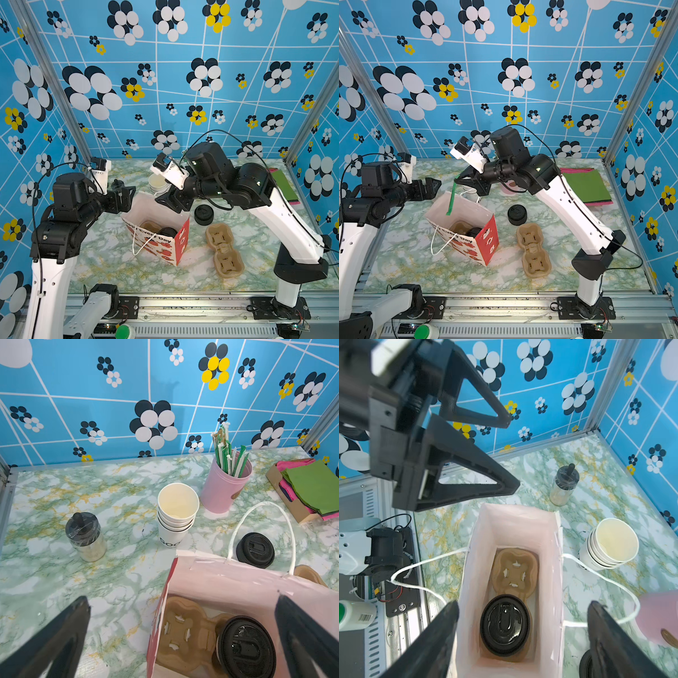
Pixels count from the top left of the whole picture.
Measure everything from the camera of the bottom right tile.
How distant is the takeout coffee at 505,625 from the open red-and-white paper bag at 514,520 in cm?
16.9cm
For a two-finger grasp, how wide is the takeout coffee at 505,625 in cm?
8.8cm
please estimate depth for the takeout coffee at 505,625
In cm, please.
32.5cm
